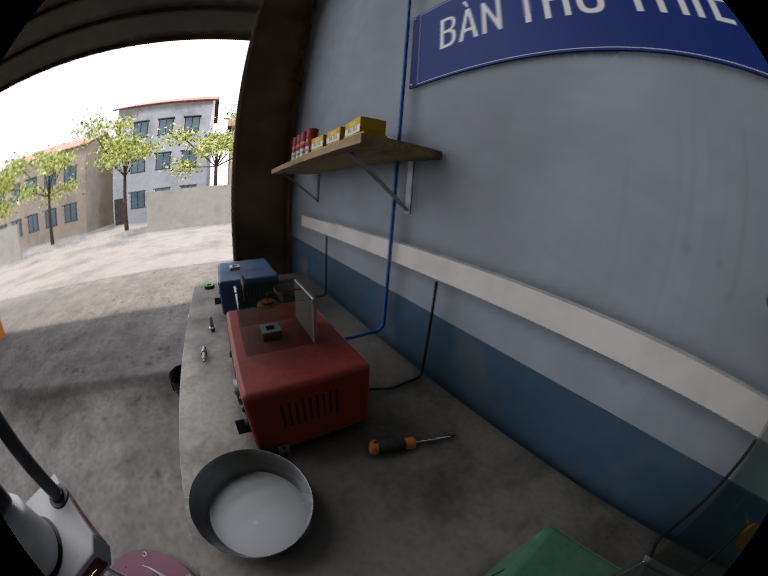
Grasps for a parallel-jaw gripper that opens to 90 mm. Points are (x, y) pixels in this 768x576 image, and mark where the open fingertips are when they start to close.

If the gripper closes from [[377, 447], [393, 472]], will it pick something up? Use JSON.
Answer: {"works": false, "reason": "finger_hits_object"}

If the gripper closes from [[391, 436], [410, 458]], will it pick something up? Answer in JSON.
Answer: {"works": true}

